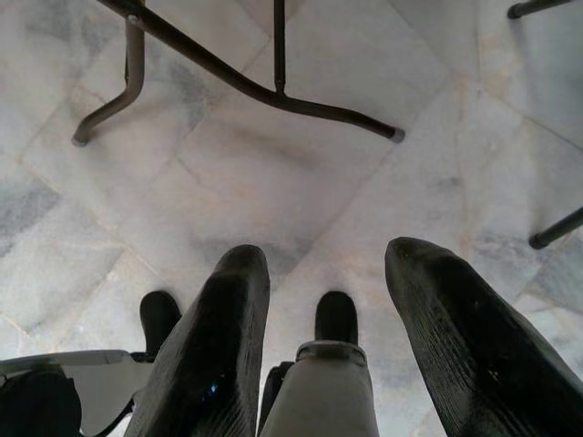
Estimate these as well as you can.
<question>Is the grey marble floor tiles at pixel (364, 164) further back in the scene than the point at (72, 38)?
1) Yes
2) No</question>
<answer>2</answer>
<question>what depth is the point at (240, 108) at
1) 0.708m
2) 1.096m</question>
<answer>1</answer>
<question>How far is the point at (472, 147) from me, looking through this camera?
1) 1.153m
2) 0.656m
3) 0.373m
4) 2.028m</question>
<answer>2</answer>
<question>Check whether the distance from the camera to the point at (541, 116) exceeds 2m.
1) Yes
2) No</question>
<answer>2</answer>
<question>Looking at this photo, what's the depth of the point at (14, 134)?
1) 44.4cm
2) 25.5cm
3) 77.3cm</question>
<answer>3</answer>
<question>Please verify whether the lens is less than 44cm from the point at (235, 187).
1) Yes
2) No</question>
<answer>2</answer>
